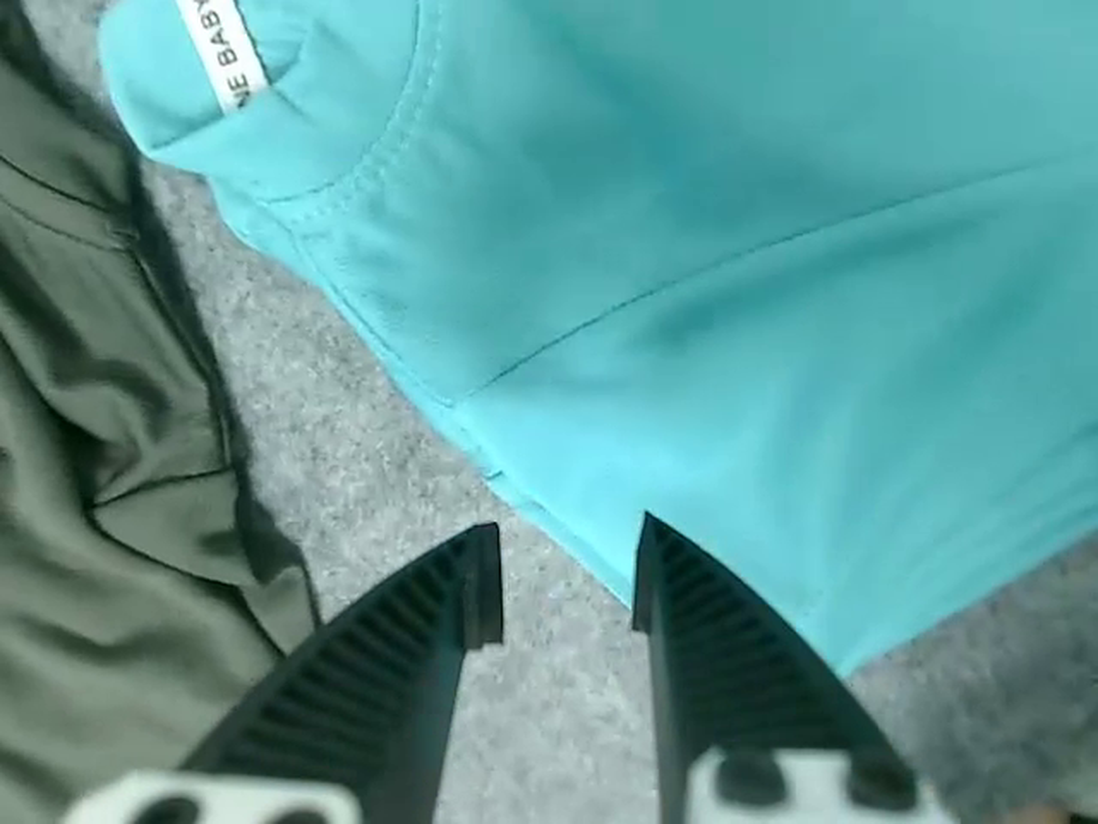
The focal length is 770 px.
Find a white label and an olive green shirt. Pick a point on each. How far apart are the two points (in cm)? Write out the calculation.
White label: at (229, 48), depth ≈ 16.4 cm
Olive green shirt: at (86, 517), depth ≈ 17.4 cm
Difference in the image plane ≈ 10.6 cm
Depth difference = 17.4 - 16.4 = 1.0 cm
Total distance = sqrt(difference in the image plane^2 + depth difference^2) = sqrt(10.6^2 + 1.0^2) = 10.6 cm
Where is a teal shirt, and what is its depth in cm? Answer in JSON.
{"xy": [772, 258], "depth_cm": 16.1}
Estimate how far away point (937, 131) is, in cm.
15.1
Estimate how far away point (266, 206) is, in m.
0.171
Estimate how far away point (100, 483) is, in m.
0.174
